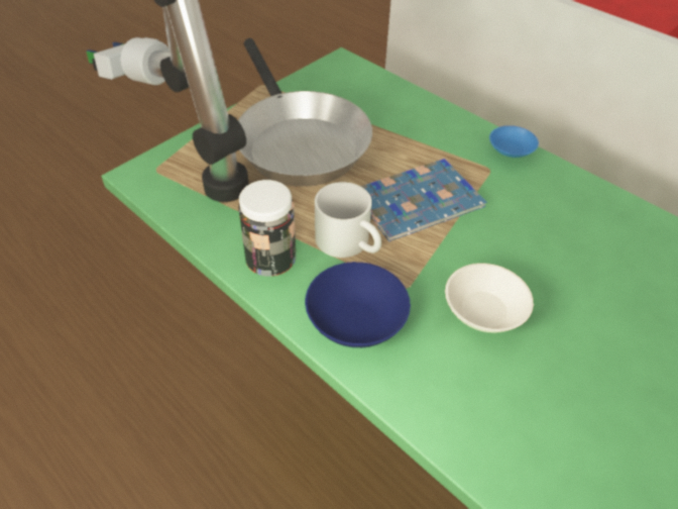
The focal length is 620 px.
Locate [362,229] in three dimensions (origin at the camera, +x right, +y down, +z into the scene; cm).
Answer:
(3.5, -3.6, 91.4)

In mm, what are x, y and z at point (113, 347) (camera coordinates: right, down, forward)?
(-570, 236, 1543)

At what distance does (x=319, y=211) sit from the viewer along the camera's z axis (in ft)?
2.94

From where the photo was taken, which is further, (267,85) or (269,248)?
(267,85)

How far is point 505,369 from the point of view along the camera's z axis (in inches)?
32.21

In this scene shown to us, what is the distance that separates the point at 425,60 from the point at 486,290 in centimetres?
73.4

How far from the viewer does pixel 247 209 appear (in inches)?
32.39

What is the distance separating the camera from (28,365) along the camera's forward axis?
4.931ft

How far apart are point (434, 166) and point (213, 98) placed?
15.55 inches

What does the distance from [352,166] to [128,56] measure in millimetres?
429

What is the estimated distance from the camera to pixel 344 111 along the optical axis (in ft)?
3.75

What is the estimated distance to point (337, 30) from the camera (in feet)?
8.62

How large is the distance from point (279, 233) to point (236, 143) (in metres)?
0.19

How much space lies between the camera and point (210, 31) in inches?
102.74

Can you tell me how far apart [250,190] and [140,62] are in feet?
1.22

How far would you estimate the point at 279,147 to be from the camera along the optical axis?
1.11 metres

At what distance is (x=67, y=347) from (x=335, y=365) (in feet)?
3.28

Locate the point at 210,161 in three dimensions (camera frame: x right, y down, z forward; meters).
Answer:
(-0.199, -0.145, 0.953)

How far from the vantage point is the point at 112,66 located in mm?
1055
